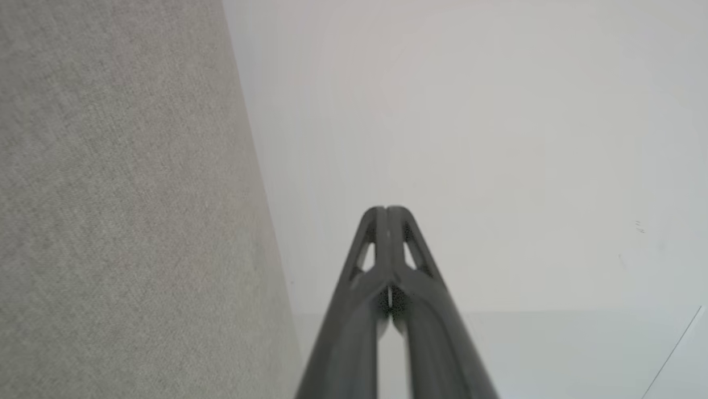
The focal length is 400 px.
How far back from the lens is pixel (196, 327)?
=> 28.1 centimeters.
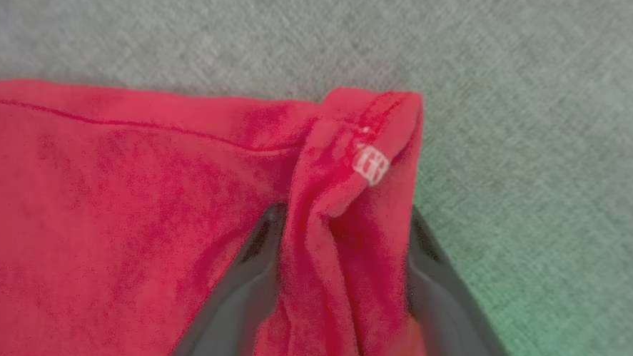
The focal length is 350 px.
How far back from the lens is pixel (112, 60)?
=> 9.3 centimeters.
